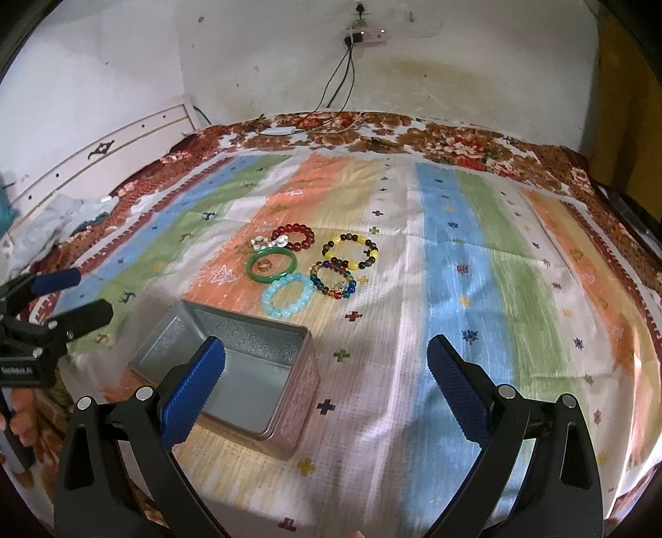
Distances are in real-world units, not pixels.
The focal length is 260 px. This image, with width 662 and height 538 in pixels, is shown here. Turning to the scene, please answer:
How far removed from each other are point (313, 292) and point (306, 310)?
0.099 ft

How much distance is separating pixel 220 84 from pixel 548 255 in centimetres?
147.6

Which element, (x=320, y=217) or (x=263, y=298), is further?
(x=320, y=217)

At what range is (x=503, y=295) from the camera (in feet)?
0.969

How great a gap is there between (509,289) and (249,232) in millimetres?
432

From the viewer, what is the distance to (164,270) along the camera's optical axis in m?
0.350

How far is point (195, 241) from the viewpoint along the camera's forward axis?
41.0 cm

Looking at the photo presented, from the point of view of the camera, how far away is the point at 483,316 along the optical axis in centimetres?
27.3

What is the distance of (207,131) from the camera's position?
0.999 m

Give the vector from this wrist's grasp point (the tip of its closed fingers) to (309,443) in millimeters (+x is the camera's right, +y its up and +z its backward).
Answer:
(-18, -103, -43)

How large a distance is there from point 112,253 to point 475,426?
0.629m

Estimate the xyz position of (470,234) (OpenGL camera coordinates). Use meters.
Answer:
(0.247, 0.065, -0.397)

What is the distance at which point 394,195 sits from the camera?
1.648ft

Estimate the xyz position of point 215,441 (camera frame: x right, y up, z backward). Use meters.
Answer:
(-0.100, -0.149, -0.169)

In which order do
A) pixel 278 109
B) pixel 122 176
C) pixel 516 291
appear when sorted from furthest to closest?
pixel 278 109 > pixel 122 176 > pixel 516 291

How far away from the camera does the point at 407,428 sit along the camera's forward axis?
7.16 inches

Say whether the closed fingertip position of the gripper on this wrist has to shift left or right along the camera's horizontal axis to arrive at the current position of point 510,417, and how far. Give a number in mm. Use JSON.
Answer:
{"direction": "right", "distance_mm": 51}

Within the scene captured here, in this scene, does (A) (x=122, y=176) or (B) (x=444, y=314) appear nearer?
(B) (x=444, y=314)

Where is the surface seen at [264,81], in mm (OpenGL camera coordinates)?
(-308, 894, -925)

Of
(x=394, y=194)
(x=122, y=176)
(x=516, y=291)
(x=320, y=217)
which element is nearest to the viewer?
(x=516, y=291)

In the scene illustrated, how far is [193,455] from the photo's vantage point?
0.155 meters

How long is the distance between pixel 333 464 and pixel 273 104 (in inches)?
51.16

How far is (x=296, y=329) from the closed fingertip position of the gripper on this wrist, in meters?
0.067

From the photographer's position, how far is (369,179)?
1.876 feet

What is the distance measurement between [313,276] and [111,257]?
0.451 meters

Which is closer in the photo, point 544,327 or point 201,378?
point 201,378

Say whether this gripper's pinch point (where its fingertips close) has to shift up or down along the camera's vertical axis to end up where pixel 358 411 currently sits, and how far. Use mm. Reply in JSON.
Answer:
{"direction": "down", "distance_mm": 83}
